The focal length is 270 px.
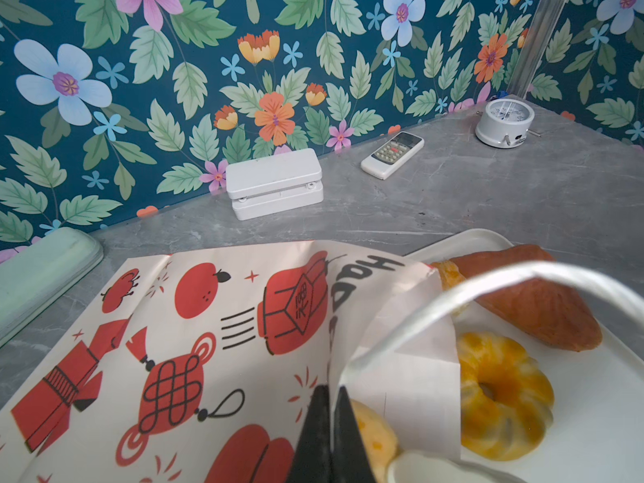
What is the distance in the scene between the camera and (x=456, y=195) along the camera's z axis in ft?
1.402

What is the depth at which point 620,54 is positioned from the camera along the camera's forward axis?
49.0 centimetres

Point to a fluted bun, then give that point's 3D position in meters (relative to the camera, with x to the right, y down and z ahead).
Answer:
[504,404], at (0.144, 0.120, 0.208)

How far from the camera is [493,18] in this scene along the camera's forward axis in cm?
53.4

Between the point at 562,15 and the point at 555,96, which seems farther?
the point at 555,96

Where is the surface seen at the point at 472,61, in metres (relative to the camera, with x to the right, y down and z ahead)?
(0.320, -0.357, 0.574)

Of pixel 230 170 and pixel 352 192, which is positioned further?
pixel 352 192

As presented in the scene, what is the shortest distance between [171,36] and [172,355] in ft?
1.230

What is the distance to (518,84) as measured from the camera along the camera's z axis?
64.7 centimetres

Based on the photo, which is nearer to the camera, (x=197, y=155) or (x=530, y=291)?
(x=530, y=291)

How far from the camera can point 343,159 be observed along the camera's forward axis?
0.515m

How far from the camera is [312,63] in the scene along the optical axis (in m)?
0.454

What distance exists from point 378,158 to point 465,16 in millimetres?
313

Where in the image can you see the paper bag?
(210, 336)

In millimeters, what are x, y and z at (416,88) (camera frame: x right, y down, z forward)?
(193, -293, 558)

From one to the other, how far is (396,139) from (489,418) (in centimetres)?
43.7

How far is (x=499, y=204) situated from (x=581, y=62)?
0.414m

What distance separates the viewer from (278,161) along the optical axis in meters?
0.428

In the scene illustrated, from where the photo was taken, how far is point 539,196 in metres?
0.409
